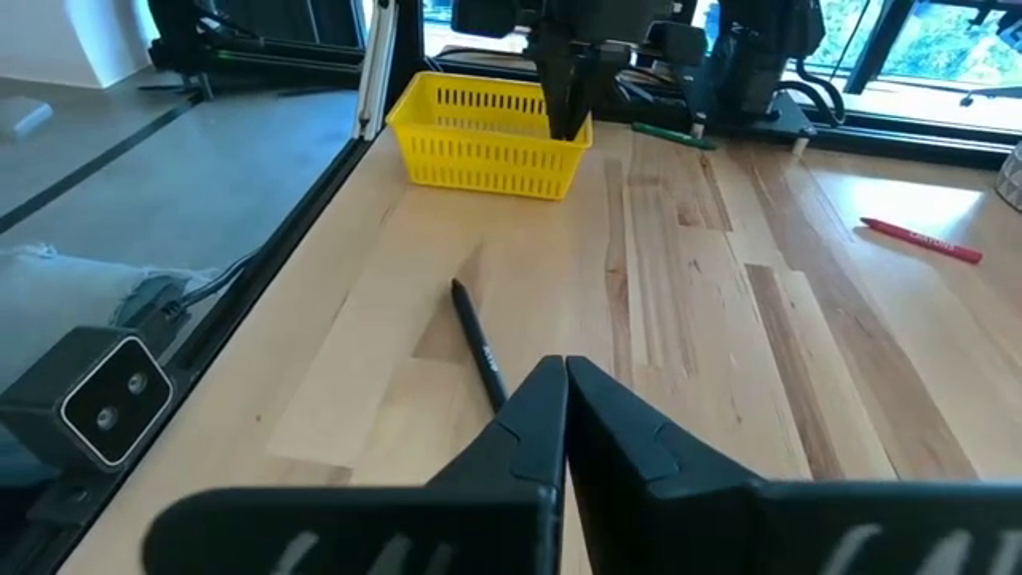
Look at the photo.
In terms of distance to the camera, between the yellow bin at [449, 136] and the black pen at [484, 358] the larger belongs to the yellow bin.
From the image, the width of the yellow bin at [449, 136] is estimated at 0.15m.
